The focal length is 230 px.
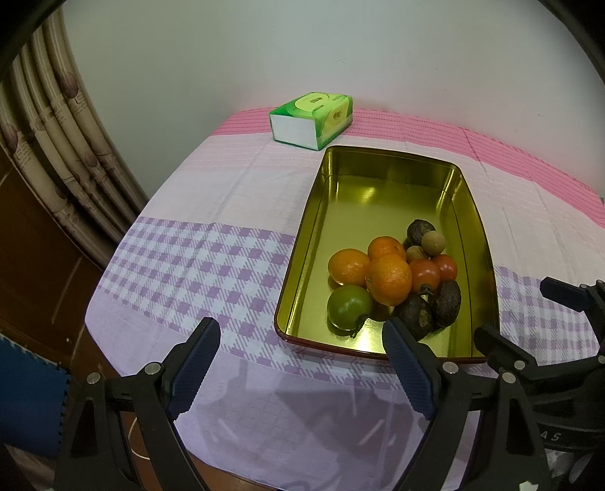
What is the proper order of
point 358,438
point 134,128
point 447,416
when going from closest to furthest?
point 447,416 < point 358,438 < point 134,128

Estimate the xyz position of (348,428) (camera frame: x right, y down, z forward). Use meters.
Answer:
(0.038, 0.136, 0.146)

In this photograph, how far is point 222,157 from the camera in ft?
1.24

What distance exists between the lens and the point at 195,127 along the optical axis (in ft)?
1.93

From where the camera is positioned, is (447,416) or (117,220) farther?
(117,220)

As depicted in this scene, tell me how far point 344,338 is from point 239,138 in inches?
16.28

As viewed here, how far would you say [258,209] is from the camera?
0.935ft

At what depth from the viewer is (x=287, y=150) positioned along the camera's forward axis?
1.183 feet

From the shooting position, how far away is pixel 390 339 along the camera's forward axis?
0.10 m

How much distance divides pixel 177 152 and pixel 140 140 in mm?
192

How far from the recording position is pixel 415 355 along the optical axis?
0.249 ft

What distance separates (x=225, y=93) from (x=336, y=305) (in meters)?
0.60

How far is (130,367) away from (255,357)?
154mm

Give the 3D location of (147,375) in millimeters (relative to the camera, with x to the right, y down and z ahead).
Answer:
(-54, 42, 62)

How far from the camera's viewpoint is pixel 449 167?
0.767 feet

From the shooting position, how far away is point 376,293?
16.5 cm

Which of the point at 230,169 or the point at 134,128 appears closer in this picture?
the point at 230,169

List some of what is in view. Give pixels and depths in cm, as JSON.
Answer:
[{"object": "gold tin", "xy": [302, 241], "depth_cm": 20.3}, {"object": "green tissue pack", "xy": [311, 119], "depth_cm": 30.6}, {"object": "checked table cloth", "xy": [181, 264], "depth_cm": 25.2}]
